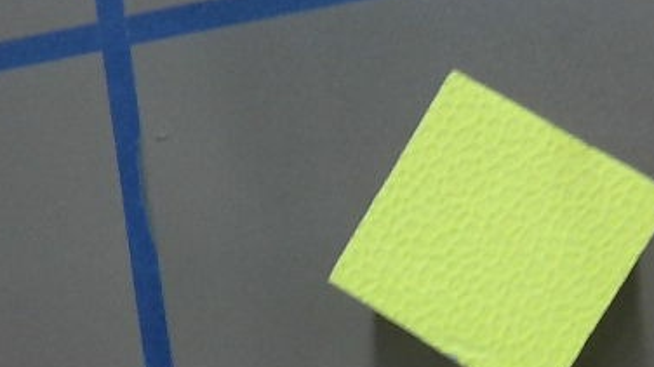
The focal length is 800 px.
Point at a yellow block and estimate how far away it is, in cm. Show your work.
Position in the image: (503, 230)
Opposite edges: (391, 173), (607, 303)
Span in the image = sqrt((607 - 391)**2 + (303 - 173)**2) = 252 px
Physical span ~ 5.8 cm
Distance = focal length * physical span / span in the image = 800 * 5.8 / 252 = 18.4 cm
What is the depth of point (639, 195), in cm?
17.8
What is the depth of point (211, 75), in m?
0.248
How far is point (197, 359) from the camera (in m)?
0.251
